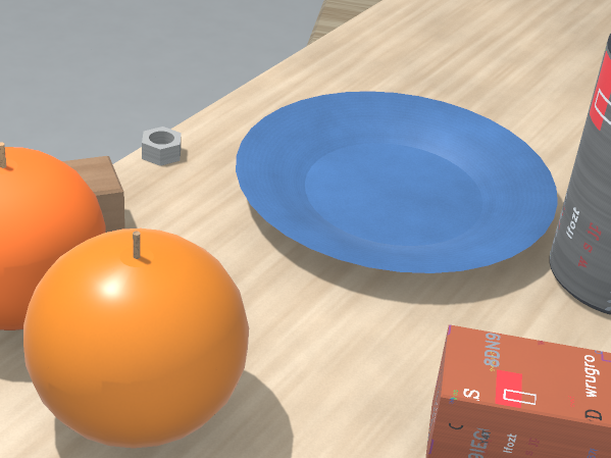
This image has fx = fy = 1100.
the spot at pixel (x=96, y=208) distance from lens	444 mm
additional distance the spot at pixel (x=493, y=73) beyond the plate located at (x=396, y=182)	113 mm
camera proximity the nut located at (x=161, y=146) vs the spot at pixel (x=97, y=296)	the spot at pixel (x=97, y=296)
the nut located at (x=161, y=146) / the plate located at (x=396, y=182) distance	121 mm
camera-to-spot at pixel (x=254, y=341) distance	462 mm
lens-to-spot at pixel (x=83, y=35) distance	2451 mm
larger camera distance the spot at pixel (x=64, y=392) or the spot at pixel (x=526, y=103)	the spot at pixel (x=526, y=103)
